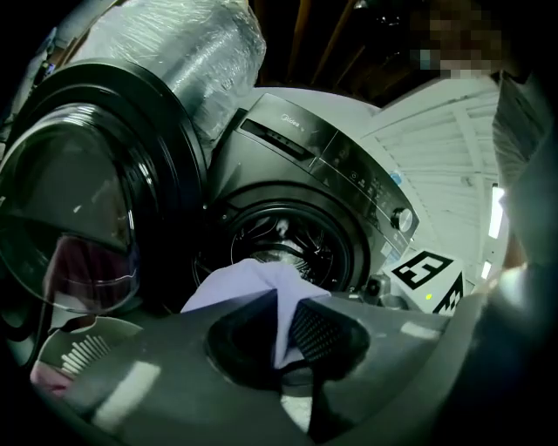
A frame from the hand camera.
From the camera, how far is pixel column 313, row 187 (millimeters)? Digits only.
270
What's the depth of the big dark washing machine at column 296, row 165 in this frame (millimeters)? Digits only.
262
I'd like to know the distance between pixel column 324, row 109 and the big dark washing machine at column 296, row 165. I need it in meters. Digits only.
1.607
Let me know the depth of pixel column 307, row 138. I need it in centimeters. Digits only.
25.1
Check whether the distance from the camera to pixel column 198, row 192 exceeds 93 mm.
yep
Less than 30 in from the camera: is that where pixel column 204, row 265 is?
yep
